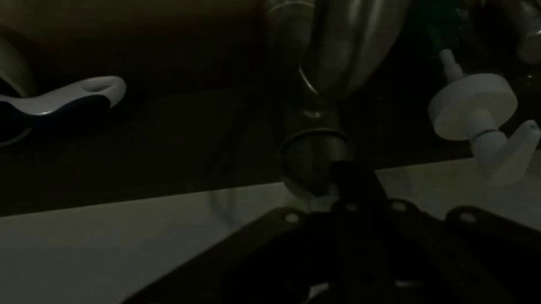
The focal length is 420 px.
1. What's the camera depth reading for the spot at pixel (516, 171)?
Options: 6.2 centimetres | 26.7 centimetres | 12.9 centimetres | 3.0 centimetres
26.7 centimetres
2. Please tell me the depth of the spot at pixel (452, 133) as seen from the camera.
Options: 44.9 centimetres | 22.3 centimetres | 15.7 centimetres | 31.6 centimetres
31.6 centimetres
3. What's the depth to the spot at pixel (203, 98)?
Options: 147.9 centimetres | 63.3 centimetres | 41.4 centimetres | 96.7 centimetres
41.4 centimetres
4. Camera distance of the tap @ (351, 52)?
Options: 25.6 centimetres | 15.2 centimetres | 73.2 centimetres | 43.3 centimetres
15.2 centimetres
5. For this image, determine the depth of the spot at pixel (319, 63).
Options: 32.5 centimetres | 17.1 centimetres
17.1 centimetres
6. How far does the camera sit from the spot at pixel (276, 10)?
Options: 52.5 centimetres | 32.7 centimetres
32.7 centimetres
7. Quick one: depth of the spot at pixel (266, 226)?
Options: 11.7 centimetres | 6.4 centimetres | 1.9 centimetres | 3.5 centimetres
11.7 centimetres
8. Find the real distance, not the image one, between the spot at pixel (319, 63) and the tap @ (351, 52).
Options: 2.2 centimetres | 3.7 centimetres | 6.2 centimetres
2.2 centimetres
